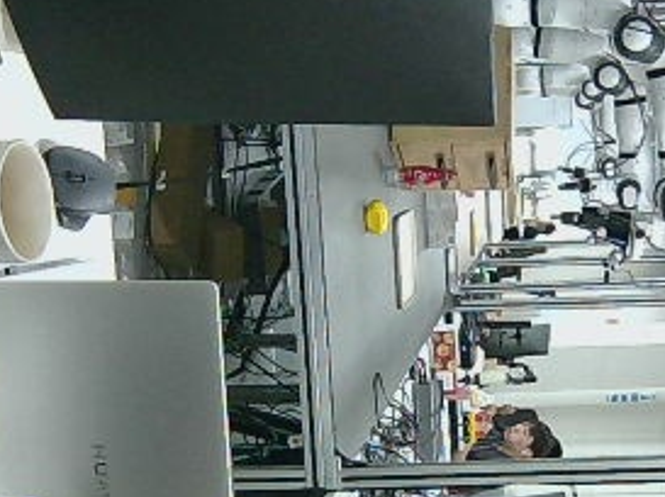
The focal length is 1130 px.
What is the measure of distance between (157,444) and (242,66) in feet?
0.94

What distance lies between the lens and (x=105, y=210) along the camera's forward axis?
3.033 ft

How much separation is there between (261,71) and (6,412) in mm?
319

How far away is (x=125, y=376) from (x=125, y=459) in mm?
67

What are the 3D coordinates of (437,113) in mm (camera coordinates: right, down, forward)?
(77, -99, 834)

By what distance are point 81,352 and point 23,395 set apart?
61mm

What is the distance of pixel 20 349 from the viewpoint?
86.9 cm

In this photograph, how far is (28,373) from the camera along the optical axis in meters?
0.87

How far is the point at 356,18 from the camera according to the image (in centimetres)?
79.6

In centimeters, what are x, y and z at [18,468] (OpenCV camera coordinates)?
(-23.7, 16.8, 88.6)

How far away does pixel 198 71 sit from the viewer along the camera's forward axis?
0.87 metres

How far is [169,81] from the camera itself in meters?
0.88

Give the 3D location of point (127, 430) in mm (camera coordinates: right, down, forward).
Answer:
(-151, 136, 862)

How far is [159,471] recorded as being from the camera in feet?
2.84

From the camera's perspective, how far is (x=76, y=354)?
85.8 cm

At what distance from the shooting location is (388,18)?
79.0cm

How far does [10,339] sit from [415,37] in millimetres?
370
